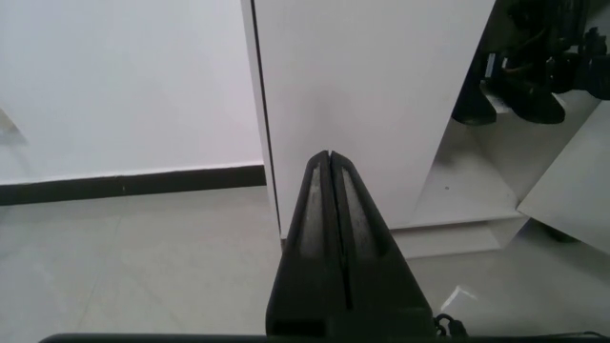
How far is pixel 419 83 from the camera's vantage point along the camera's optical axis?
15.86 inches

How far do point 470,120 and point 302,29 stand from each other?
0.319 meters

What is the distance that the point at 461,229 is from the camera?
0.786 m

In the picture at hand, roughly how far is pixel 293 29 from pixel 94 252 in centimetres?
74.9

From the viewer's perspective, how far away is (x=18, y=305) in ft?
2.270

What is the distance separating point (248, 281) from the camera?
0.720 m

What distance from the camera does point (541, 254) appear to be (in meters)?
0.766

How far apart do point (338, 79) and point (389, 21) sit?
8.6 cm

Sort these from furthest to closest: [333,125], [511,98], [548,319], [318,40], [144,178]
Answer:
[144,178]
[548,319]
[511,98]
[333,125]
[318,40]

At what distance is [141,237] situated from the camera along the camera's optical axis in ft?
2.594

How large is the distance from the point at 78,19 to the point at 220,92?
287 mm

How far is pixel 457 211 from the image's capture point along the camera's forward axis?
26.43 inches

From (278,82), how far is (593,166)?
21.83 inches

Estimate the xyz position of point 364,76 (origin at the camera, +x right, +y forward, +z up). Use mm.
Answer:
(79, 390, 125)

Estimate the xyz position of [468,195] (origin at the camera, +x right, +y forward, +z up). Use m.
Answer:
(0.376, 0.693, -0.044)

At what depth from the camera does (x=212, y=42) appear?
24.62 inches

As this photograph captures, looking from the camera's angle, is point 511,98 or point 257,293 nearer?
point 511,98

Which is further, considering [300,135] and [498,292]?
[498,292]

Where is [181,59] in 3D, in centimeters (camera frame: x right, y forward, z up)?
(-24.9, 64.4, 24.3)

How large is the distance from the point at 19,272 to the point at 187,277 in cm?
40.7

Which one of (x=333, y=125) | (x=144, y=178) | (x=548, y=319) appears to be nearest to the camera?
(x=333, y=125)

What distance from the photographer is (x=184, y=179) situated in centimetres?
84.4
